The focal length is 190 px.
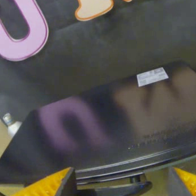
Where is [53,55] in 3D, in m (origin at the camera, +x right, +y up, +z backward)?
(-0.153, 0.164, -0.602)

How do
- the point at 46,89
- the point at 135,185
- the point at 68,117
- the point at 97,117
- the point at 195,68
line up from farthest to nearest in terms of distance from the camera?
the point at 46,89, the point at 195,68, the point at 68,117, the point at 97,117, the point at 135,185

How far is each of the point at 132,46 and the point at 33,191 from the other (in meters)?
0.546

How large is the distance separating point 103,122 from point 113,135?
34 millimetres

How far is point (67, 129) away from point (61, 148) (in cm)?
3.9

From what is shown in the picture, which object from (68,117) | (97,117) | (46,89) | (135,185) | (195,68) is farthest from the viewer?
(46,89)

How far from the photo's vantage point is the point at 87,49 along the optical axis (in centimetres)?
58.1

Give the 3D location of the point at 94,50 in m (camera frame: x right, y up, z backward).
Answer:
(-0.015, 0.174, -0.581)

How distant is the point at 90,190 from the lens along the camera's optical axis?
158mm

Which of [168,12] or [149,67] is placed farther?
[149,67]

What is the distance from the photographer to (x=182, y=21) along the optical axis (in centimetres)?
49.4

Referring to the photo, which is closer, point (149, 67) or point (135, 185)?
point (135, 185)

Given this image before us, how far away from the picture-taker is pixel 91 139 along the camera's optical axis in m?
0.205

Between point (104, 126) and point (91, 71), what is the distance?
16.80 inches

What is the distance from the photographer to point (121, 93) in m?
0.278

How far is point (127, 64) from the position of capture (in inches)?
23.47

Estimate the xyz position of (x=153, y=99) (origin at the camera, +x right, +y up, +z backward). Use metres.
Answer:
(0.069, -0.003, -0.226)

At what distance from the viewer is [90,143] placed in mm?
199

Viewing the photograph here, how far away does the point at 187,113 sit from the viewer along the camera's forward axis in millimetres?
177

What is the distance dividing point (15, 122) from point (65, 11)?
39.7cm

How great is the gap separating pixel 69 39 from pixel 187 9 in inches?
15.40

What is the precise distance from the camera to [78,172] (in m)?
0.165

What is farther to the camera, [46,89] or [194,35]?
[46,89]
